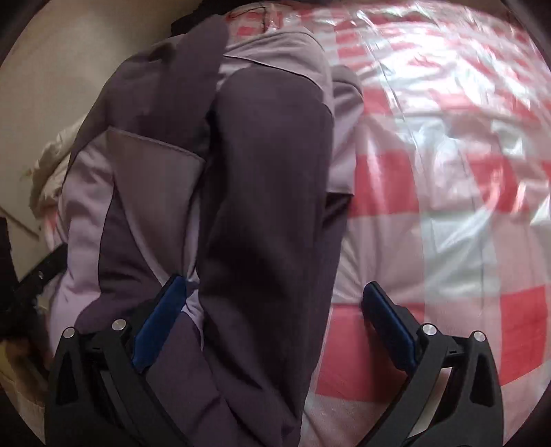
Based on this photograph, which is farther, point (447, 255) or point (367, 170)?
point (367, 170)

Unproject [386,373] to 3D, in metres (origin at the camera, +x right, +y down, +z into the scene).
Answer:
(0.052, 0.070, 0.071)

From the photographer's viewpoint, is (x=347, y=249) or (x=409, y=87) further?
(x=409, y=87)

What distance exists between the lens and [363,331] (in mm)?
88

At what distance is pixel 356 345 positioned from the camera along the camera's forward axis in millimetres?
86

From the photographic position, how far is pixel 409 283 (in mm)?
85

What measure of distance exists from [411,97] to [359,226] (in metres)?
0.151

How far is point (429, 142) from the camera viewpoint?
116 mm

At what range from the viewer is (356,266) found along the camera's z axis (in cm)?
10.5

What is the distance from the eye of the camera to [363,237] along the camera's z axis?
11.0cm

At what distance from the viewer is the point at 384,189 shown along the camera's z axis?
0.379 ft

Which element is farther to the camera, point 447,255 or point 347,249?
point 347,249

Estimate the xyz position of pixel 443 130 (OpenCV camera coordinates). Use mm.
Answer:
(131, -74, 114)

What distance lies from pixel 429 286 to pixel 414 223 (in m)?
0.036

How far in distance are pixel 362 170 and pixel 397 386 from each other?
0.127 m

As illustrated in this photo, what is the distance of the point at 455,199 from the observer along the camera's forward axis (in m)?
0.090
